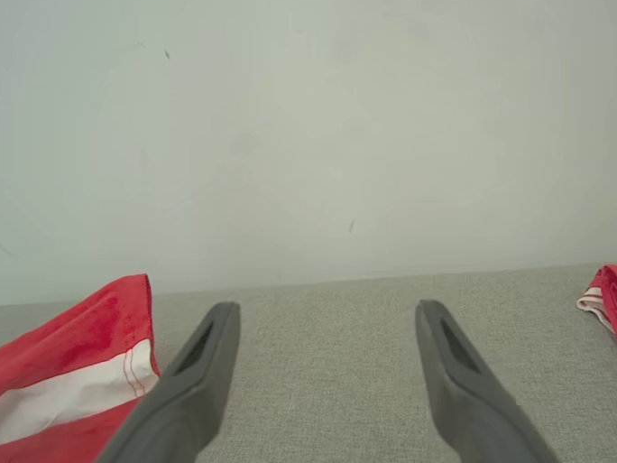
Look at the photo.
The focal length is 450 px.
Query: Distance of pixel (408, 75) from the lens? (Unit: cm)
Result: 47.5cm
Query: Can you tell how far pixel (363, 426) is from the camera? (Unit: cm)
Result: 26.0cm
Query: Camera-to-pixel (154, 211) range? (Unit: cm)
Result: 61.1cm
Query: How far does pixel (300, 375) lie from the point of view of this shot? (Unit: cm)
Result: 31.4cm
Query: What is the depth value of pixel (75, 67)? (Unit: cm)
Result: 54.8cm
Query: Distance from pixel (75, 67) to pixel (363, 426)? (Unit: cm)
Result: 52.3cm
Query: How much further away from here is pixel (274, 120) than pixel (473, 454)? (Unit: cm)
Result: 45.6cm
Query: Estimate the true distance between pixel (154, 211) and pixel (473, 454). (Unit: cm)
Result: 59.3cm
